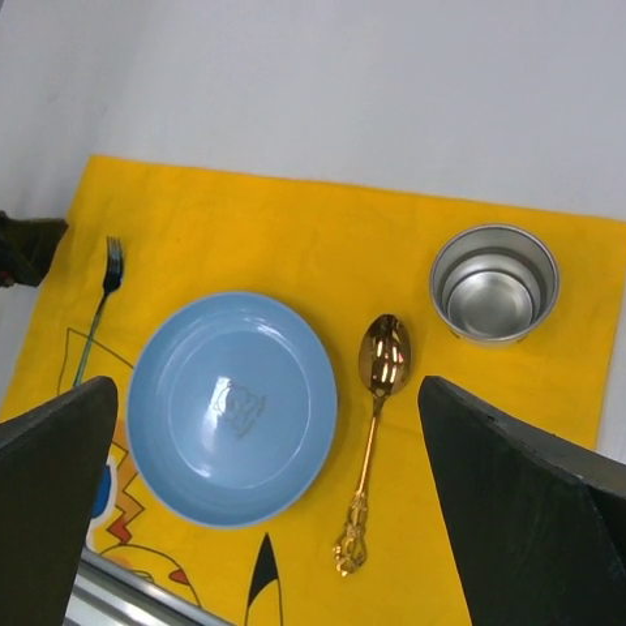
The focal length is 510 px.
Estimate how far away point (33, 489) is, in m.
0.10
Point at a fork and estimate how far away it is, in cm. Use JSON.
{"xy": [115, 266], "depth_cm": 53.9}
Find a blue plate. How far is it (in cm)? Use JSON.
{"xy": [234, 390], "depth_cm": 45.9}
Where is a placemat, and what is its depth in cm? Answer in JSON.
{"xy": [344, 253], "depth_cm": 45.2}
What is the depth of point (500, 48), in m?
0.44
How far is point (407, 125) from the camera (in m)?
0.46
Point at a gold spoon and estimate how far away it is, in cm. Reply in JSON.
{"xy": [385, 357], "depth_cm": 39.8}
